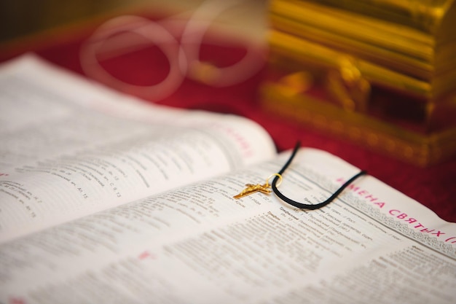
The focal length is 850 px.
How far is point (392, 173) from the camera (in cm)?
46.5
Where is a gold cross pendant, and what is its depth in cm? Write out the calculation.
Pixel: (258, 187)
Edges: (233, 197), (281, 178)
Apparent size = sqrt((281 - 233)^2 + (197 - 178)^2) = 52 px
Physical size ≈ 2.4 cm
Distance = focal length * physical size / apparent size = 850 * 2.4 / 52 = 39.2 cm
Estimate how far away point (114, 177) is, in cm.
40.5
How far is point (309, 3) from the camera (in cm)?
49.7
